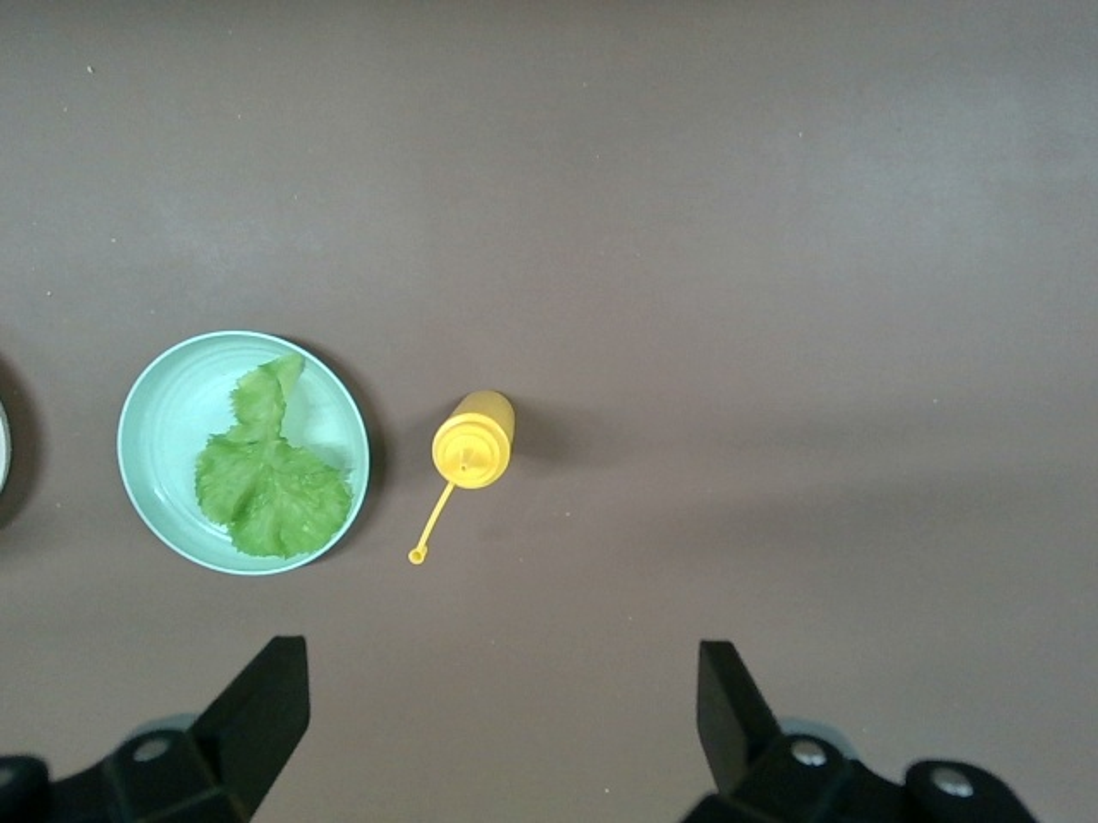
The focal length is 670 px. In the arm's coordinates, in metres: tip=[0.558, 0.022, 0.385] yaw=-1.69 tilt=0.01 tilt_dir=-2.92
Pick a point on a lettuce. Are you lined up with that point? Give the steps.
Lettuce: pixel (266, 472)
Where the gripper would land: (533, 426)
Offset right in the image ~ -0.216 m
Offset up in the image ~ -0.034 m
Image right, in the arm's axes = (cos(yaw), sin(yaw)) = (cos(-1.69), sin(-1.69)) = (-0.119, -0.993)
Image up, in the arm's axes = (-sin(yaw), cos(yaw)) = (0.993, -0.119)
Move = offset right * image right + offset up * image up = -0.216 * (-0.119, -0.993) + (-0.034) * (0.993, -0.119) = (-0.008, 0.219) m
New position = tip + move = (0.558, 0.022) + (-0.008, 0.219) = (0.550, 0.241) m
Length of the move = sqrt((-0.008)**2 + 0.219**2) = 0.219 m
Lined up (within 0.02 m)? 0.219 >= 0.02, so no
